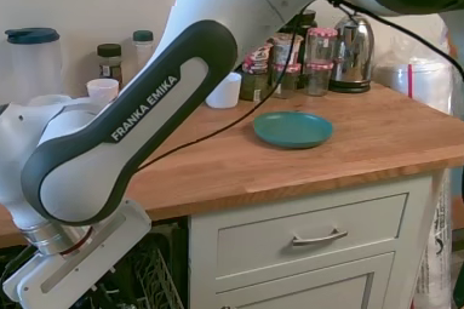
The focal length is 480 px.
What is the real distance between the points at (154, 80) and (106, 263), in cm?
30.7
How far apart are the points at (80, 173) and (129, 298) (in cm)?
29.7
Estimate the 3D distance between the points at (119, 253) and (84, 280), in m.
0.06
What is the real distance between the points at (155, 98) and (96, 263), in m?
0.29
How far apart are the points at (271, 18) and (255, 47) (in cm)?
3.3
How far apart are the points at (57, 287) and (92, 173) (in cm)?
22.8
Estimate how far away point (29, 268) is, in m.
0.59
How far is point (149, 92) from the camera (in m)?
0.44
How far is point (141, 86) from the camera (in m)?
0.44
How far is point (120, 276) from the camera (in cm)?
66.7
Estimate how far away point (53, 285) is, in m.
0.60
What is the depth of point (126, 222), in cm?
65.6
